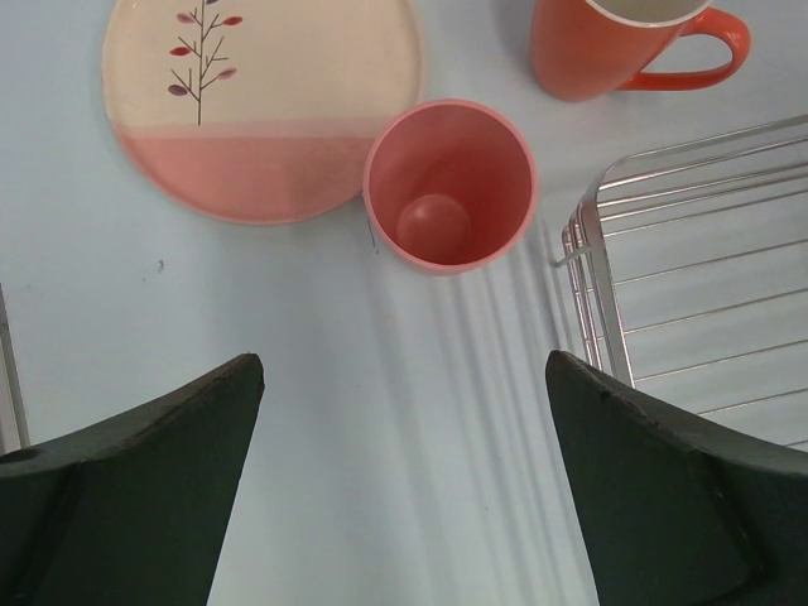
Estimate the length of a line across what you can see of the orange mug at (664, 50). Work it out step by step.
Actual size ~ 11.2 cm
Edges: (532, 50), (748, 50)
Size in pixels = 748 - 532 = 216 px
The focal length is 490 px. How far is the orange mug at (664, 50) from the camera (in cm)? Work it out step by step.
Depth = focal length * actual size / size in pixels = 490 * 11.2 / 216 = 25.4 cm
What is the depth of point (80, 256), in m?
0.320
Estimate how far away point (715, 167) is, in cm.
32.9
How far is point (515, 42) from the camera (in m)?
0.330
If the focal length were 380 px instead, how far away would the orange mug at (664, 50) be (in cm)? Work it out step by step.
Depth = focal length * actual size / size in pixels = 380 * 11.2 / 216 = 19.7 cm
